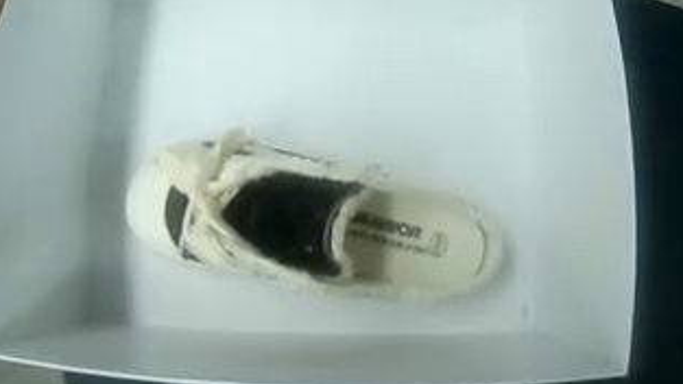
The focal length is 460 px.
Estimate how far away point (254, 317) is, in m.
0.34
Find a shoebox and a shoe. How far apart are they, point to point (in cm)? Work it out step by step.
Shoebox: at (352, 12), depth ≈ 34.1 cm
Shoe: at (241, 206), depth ≈ 27.5 cm
Gap across the image ≈ 18.2 cm
Depth gap = 34.1 − 27.5 = 6.6 cm
Straight-line distance = √(gap across the image² + depth gap²) = √(18.2² + 6.6²) = 19.4 cm
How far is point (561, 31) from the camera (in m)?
0.27
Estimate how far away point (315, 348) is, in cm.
29.3
